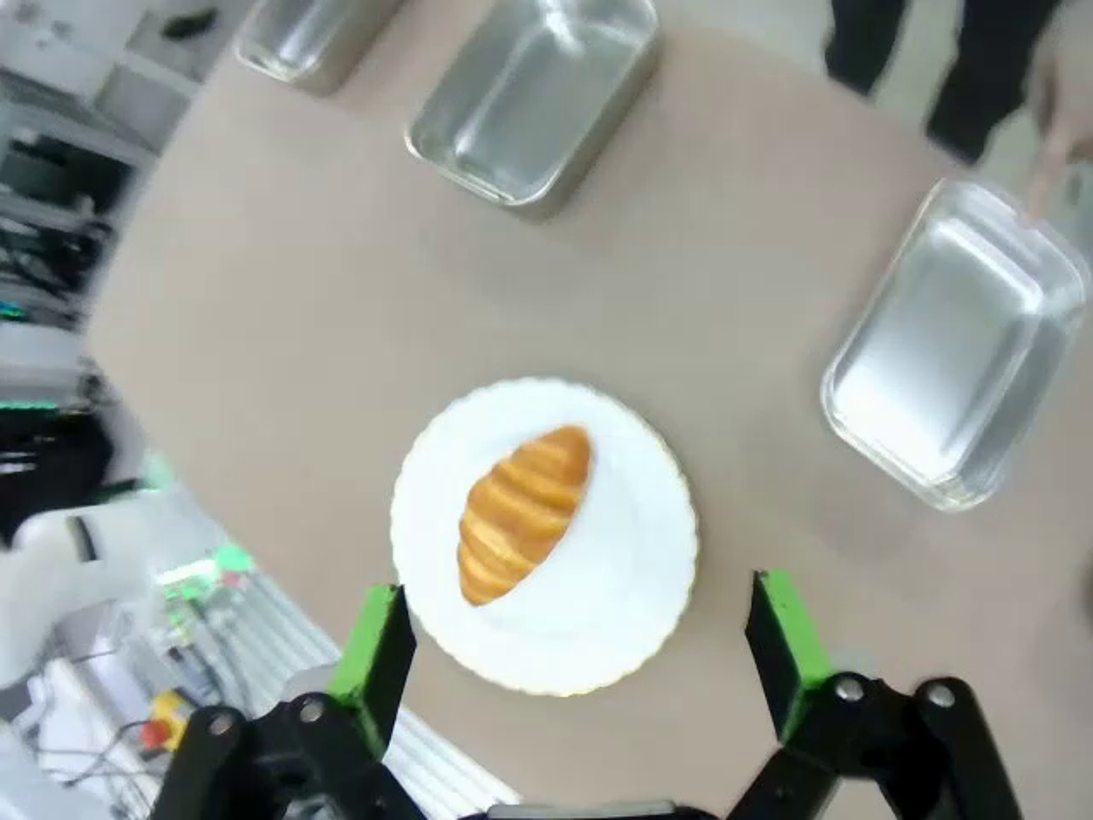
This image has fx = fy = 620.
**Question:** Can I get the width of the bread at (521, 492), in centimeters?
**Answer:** 6.6 cm.

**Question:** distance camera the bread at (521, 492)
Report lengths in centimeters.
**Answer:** 40.1 cm.

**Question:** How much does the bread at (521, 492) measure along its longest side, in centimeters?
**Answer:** 12.8 cm.

